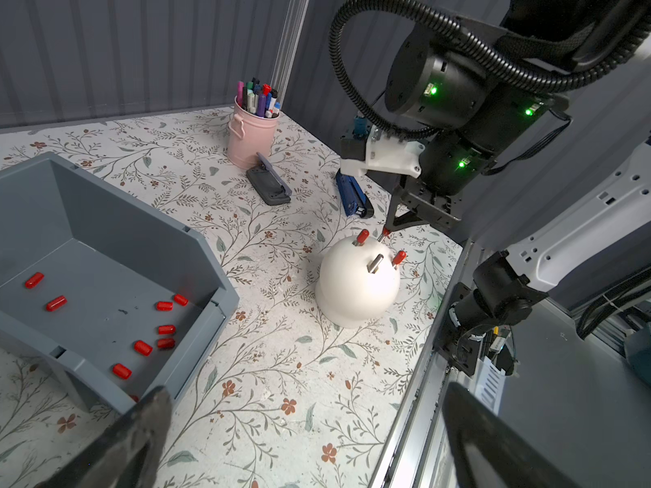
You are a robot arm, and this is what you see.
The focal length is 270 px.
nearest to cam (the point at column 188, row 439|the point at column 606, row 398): the point at column 188, row 439
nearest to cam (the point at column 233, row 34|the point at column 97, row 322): the point at column 97, row 322
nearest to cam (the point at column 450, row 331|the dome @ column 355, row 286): the dome @ column 355, row 286
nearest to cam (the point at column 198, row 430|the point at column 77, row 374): the point at column 77, row 374
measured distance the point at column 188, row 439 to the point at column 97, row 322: 0.161 meters
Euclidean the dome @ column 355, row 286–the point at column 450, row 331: 0.241 meters
